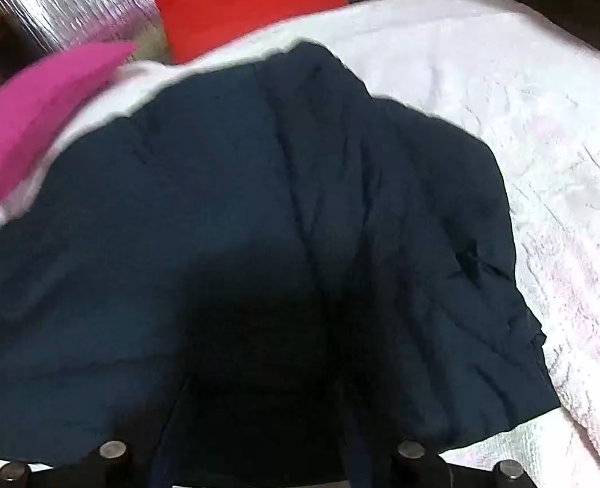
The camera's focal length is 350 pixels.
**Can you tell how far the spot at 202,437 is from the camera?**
12.0 centimetres, roughly.

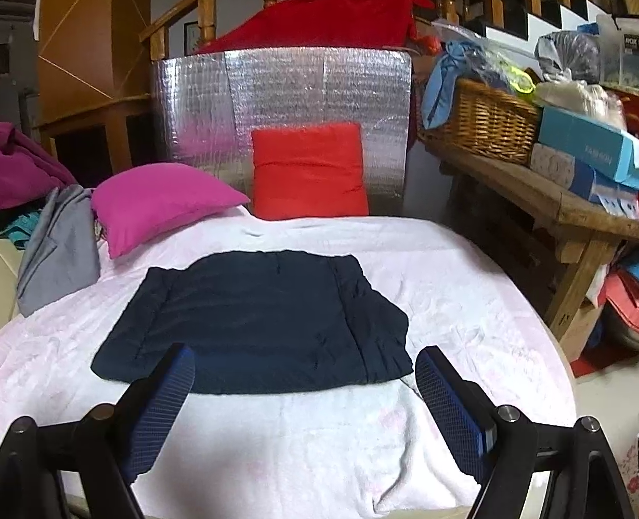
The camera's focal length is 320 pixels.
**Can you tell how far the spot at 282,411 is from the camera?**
42.9 centimetres, roughly.

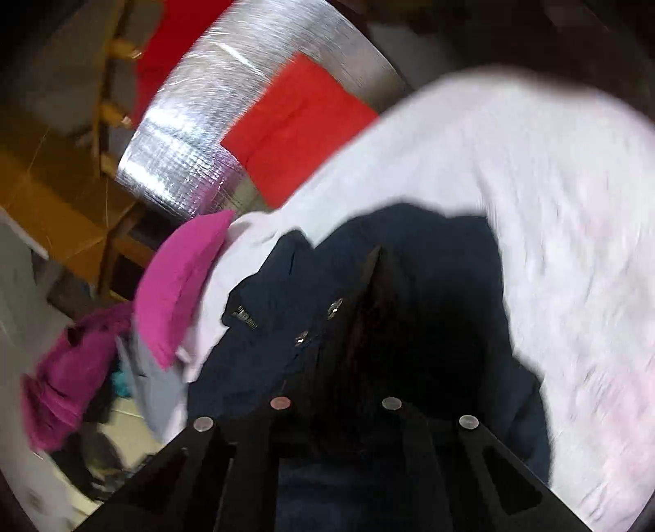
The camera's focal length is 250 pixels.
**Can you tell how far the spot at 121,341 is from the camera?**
62.1 centimetres, roughly.

